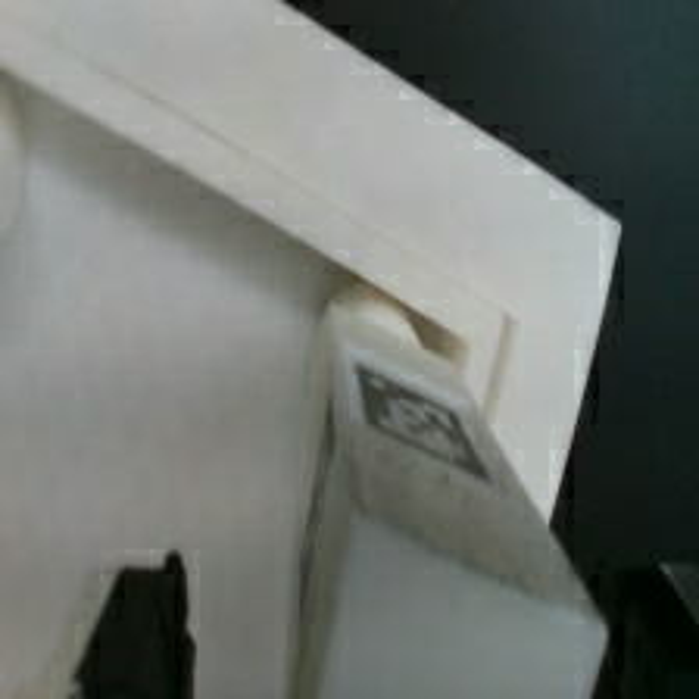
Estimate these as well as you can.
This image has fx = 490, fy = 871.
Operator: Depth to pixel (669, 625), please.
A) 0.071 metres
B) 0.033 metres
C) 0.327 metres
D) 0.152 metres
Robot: A
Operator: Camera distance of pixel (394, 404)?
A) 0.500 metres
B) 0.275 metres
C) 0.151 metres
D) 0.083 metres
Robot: D
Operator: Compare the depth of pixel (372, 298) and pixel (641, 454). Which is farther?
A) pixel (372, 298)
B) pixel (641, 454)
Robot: B
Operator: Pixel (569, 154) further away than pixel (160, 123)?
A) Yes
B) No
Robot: A
